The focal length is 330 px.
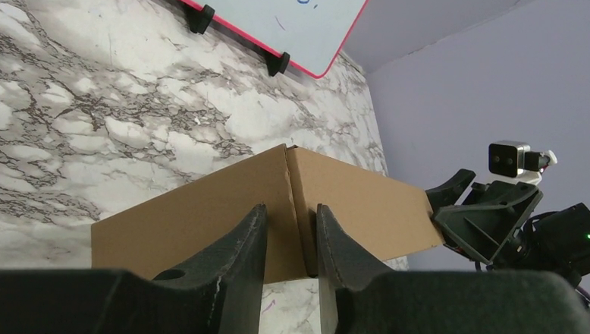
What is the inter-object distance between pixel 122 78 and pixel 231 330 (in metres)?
0.284

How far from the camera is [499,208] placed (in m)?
0.347

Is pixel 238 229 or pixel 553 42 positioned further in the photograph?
pixel 553 42

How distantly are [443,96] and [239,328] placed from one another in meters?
0.910

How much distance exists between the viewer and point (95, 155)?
0.258m

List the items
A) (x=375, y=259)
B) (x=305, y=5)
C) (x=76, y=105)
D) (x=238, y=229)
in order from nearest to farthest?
(x=375, y=259), (x=238, y=229), (x=76, y=105), (x=305, y=5)

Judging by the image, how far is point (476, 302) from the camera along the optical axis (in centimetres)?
3.2

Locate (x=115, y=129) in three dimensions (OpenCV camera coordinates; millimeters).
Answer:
(-149, -31, 277)

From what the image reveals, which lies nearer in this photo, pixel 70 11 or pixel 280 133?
pixel 70 11

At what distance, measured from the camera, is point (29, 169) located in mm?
220

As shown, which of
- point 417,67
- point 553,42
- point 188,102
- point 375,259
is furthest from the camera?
point 417,67

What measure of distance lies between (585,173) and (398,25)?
530mm

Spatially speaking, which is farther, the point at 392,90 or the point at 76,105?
the point at 392,90

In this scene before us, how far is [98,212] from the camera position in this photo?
248 mm

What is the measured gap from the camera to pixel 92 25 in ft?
0.934

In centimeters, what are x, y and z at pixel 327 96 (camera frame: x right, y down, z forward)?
(6.8, -14.4, 67.5)

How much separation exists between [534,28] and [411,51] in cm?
28.9

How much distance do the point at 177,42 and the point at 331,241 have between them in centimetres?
33.8

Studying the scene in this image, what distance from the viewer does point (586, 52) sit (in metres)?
0.702

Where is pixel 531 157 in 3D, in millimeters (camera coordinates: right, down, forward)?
(284, -11, 382)

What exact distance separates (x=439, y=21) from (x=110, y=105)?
2.607 feet

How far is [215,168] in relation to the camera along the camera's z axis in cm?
36.1

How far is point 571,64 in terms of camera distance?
0.713 m
